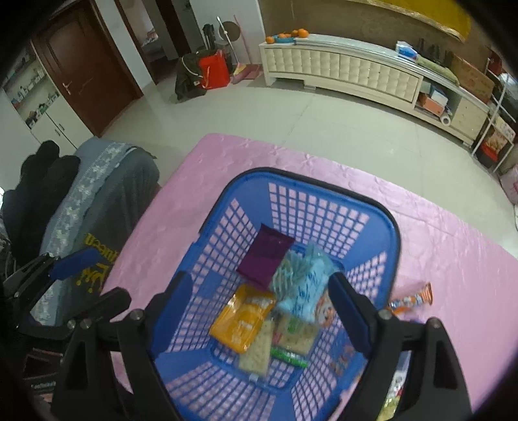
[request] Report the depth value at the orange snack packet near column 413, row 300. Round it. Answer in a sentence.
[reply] As far as I can tell, the orange snack packet near column 413, row 300 is 0.20 meters from the camera.
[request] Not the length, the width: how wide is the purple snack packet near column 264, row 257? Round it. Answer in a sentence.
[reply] Width-wise, the purple snack packet near column 264, row 257 comes in at 0.04 meters.
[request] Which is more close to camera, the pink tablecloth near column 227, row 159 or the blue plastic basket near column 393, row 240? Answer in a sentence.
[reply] When the pink tablecloth near column 227, row 159 and the blue plastic basket near column 393, row 240 are compared by distance to the camera, the closer is the blue plastic basket.
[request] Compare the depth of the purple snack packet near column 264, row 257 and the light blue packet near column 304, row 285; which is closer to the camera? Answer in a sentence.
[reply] Between the purple snack packet near column 264, row 257 and the light blue packet near column 304, row 285, the one more in the foreground is the light blue packet.
